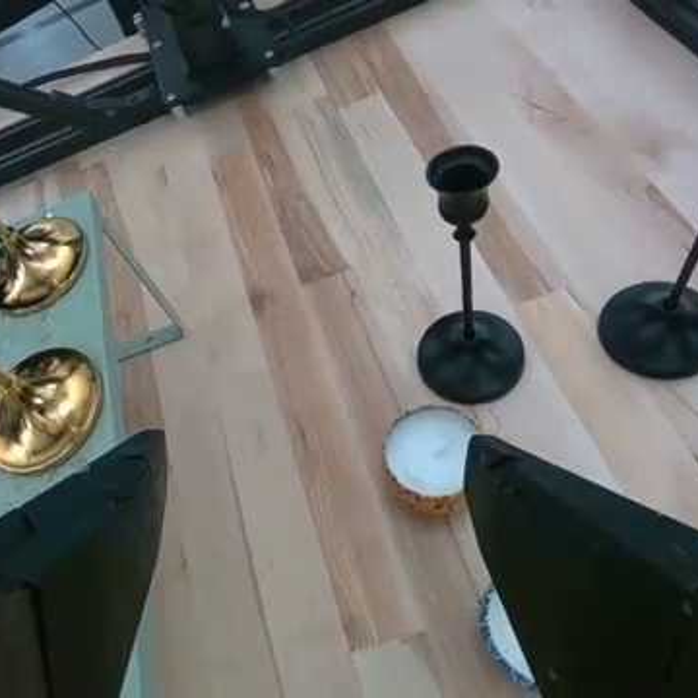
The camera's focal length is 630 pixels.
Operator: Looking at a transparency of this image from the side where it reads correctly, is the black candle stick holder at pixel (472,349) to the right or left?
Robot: right
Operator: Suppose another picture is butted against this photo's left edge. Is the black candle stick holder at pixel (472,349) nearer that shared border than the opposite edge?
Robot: no
